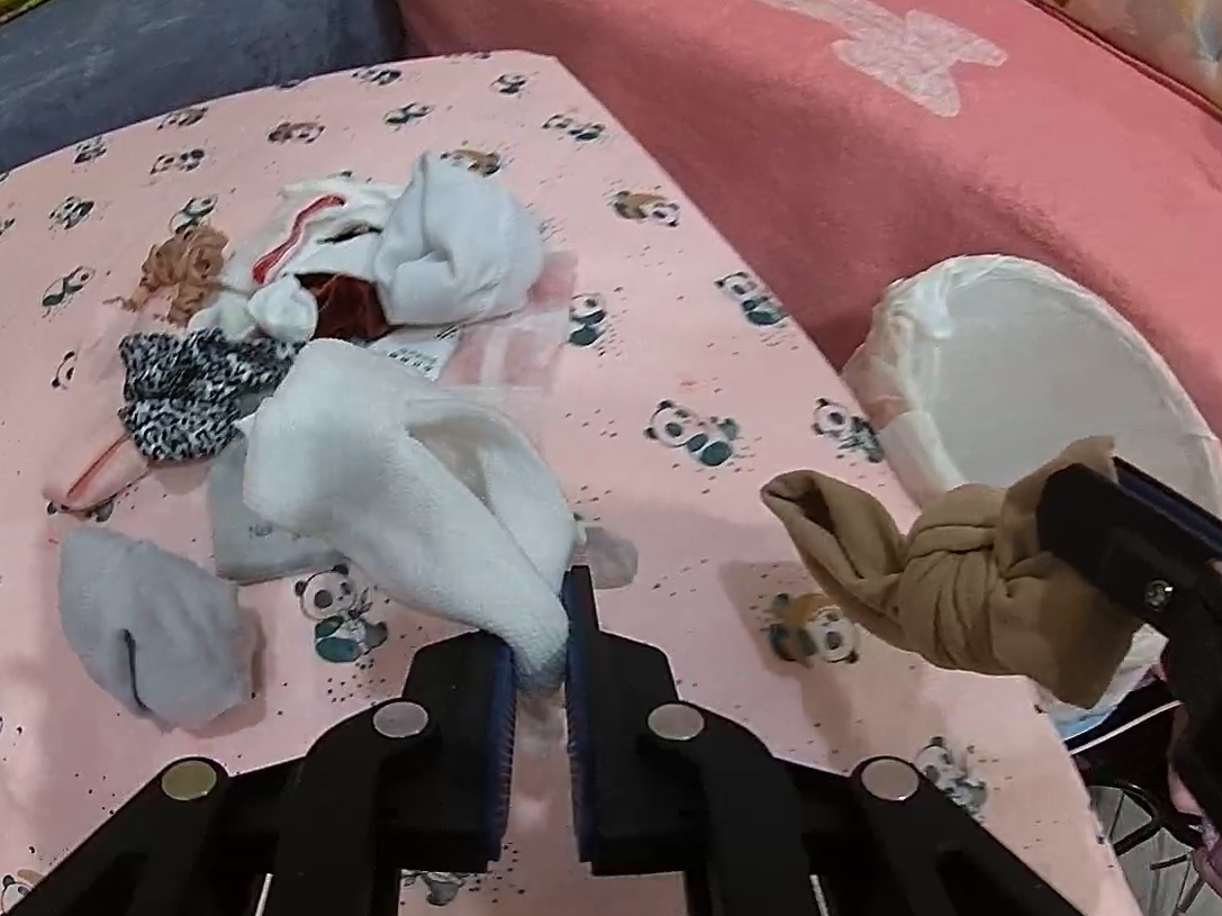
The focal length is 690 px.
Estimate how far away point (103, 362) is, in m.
0.261
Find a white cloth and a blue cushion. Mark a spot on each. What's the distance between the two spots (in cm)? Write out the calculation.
White cloth: at (421, 483), depth ≈ 10.1 cm
Blue cushion: at (222, 17), depth ≈ 55.4 cm
Gap in the image plane ≈ 50.7 cm
Depth gap = 55.4 - 10.1 = 45.3 cm
Straight-line distance = sqrt(gap in the image plane^2 + depth gap^2) = sqrt(50.7^2 + 45.3^2) = 68.0 cm
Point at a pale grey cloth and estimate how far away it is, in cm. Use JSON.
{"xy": [159, 631], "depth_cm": 16.0}
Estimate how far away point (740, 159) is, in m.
0.471
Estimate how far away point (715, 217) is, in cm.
51.5
